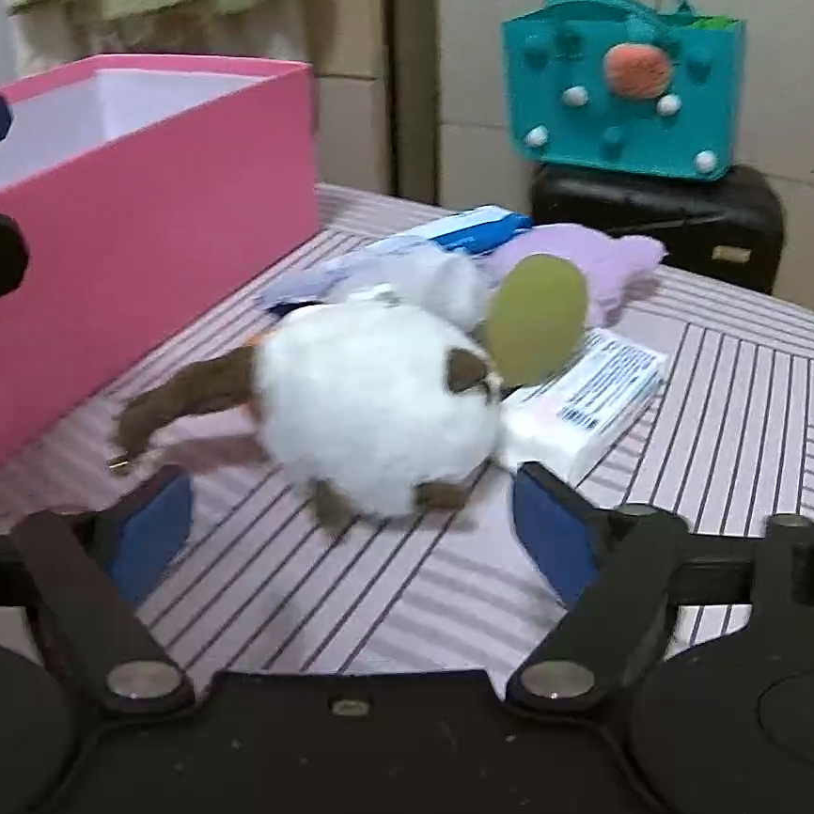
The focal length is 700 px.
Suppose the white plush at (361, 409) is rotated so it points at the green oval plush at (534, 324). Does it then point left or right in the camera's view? right
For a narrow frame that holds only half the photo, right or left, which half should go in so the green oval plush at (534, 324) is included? right
